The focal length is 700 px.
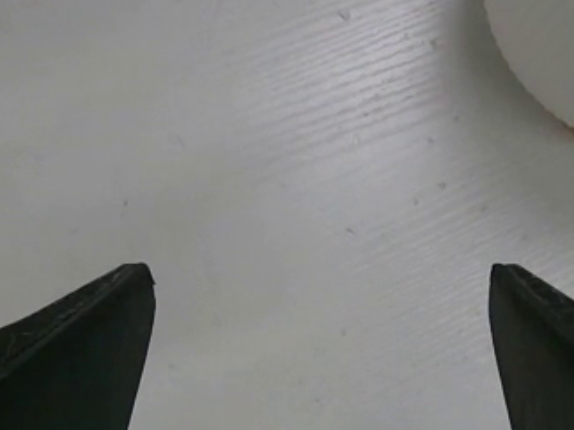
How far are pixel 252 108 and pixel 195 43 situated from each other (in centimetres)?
3.8

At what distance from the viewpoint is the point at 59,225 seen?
291 millimetres

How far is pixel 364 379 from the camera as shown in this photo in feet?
0.917

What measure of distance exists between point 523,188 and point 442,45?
2.80 inches

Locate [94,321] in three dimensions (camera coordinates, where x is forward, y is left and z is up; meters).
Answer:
(0.120, 0.032, -0.018)

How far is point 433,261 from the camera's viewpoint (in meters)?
0.284

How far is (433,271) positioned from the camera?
0.284 m

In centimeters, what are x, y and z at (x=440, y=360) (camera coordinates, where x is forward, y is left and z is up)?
(27.9, -6.3, -5.9)

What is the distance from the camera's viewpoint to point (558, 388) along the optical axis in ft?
0.326

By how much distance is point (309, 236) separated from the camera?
287 millimetres

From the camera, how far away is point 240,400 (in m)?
0.280

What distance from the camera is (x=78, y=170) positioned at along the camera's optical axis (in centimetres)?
29.3

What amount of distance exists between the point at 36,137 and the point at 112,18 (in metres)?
0.060

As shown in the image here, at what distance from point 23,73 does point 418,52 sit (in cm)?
16.8

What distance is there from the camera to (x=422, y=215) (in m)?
0.287

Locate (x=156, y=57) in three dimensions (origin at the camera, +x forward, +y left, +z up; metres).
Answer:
(0.298, 0.055, 0.067)

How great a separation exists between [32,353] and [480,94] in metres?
0.238

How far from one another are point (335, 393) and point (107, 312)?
0.171m
